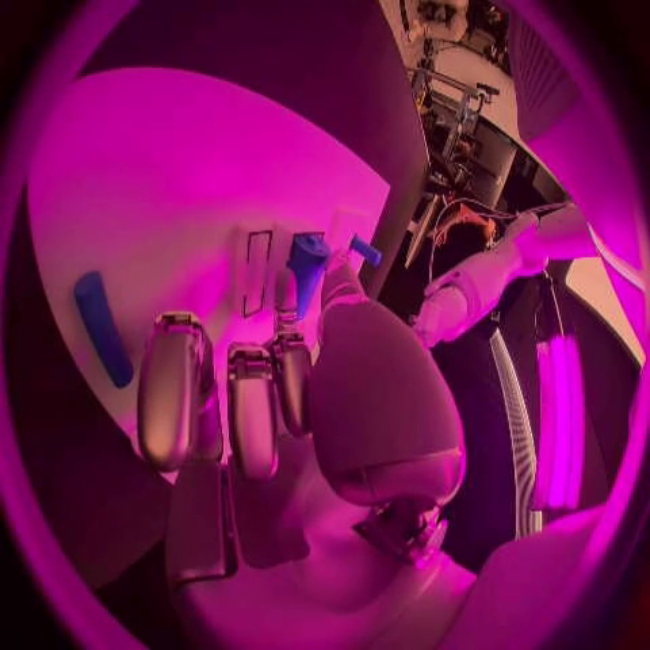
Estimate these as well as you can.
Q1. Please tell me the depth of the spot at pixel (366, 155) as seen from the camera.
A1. It's roughly 17.5 cm from the lens.

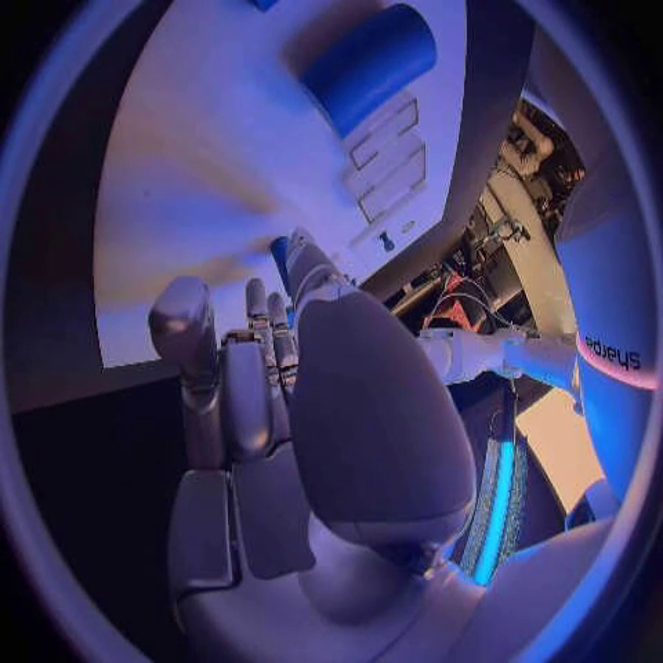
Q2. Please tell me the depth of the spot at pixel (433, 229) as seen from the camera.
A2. It's roughly 32.5 cm from the lens.

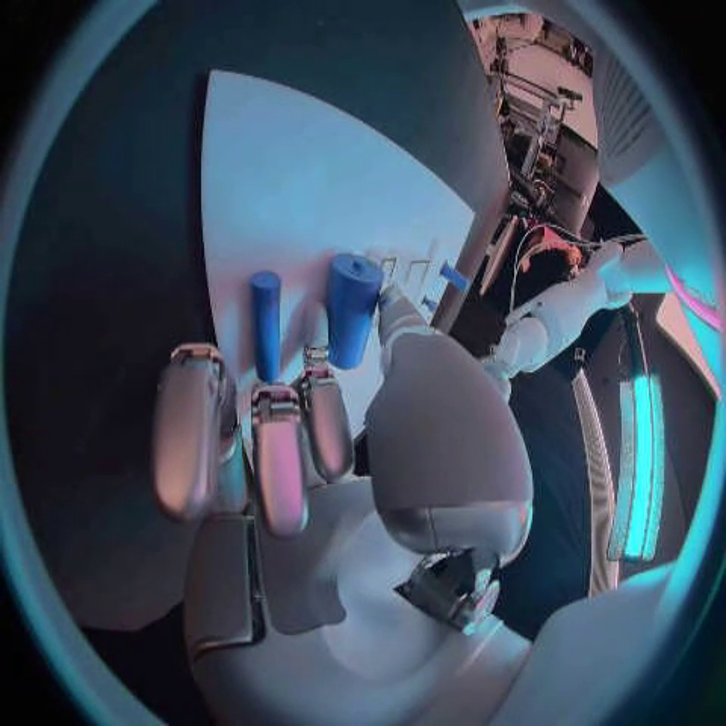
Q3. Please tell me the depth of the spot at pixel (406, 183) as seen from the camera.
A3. It's roughly 13.1 cm from the lens.

